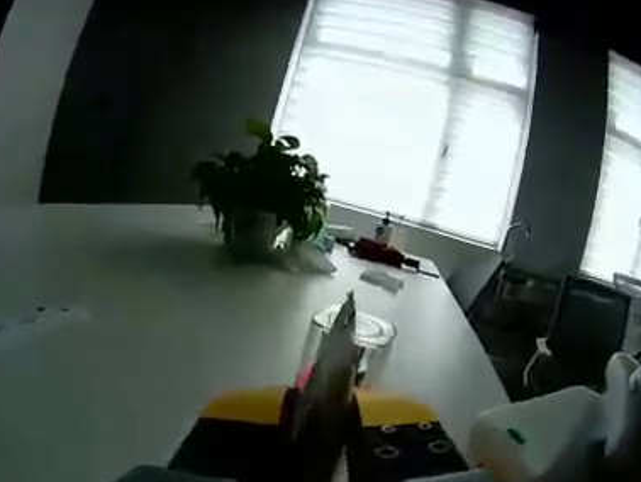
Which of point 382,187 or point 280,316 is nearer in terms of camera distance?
point 280,316

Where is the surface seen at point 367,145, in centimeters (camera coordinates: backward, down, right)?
(-236.1, -64.9, 31.9)

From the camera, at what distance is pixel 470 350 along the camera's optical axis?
631 mm

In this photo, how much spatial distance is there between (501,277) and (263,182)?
155.6 centimetres

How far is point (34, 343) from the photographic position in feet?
0.898

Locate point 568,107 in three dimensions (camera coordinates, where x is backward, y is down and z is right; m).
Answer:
(-1.979, -0.928, 1.793)

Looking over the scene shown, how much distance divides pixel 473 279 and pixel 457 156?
4.583 feet

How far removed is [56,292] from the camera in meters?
0.391

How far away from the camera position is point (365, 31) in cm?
229.2

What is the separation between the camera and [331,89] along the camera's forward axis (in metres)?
2.379

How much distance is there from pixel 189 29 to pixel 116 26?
0.800 metres

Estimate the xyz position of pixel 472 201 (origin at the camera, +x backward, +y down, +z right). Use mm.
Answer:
(-2246, -261, 1022)

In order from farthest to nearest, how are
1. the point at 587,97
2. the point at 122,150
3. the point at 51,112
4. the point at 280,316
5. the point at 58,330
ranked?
the point at 122,150 > the point at 51,112 > the point at 587,97 > the point at 280,316 > the point at 58,330

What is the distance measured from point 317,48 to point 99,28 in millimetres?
2069

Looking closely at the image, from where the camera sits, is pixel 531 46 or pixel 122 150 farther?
pixel 122 150

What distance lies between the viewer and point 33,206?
2.389ft

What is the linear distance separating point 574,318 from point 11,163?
3.706m

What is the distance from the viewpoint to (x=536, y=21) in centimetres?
195.6

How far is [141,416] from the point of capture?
0.253m

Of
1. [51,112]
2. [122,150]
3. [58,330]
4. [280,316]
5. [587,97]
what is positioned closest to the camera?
[58,330]

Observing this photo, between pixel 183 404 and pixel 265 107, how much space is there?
238.5cm

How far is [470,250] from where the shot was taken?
2.198m

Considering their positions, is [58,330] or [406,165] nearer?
[58,330]
